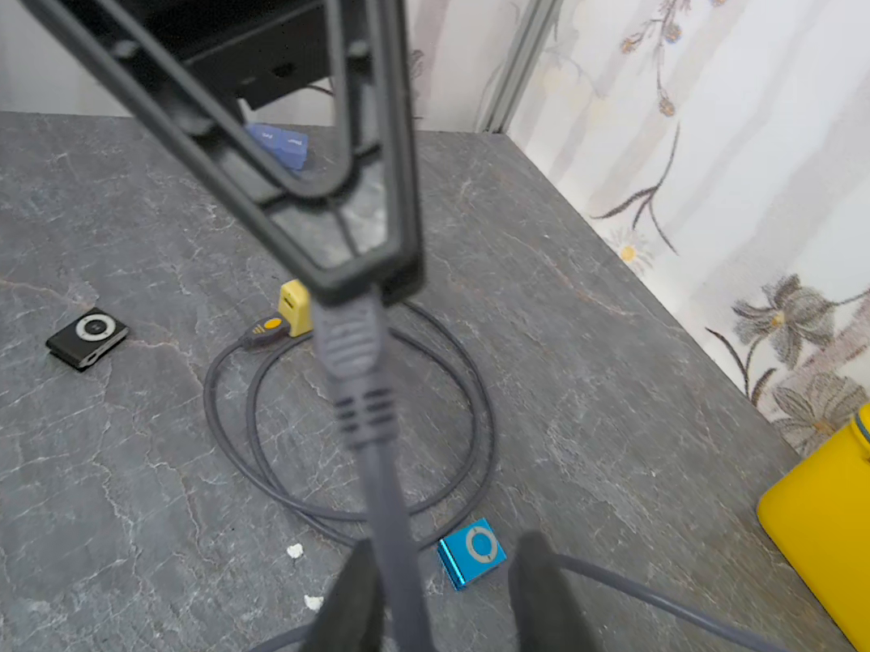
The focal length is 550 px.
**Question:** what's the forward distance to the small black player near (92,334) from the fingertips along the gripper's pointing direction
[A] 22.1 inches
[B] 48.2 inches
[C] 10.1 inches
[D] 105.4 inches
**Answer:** C

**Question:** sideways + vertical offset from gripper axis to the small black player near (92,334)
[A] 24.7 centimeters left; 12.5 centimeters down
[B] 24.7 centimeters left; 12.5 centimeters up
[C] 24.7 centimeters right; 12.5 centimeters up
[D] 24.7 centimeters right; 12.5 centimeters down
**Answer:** A

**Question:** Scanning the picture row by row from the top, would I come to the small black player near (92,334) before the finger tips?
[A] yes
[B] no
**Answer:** A

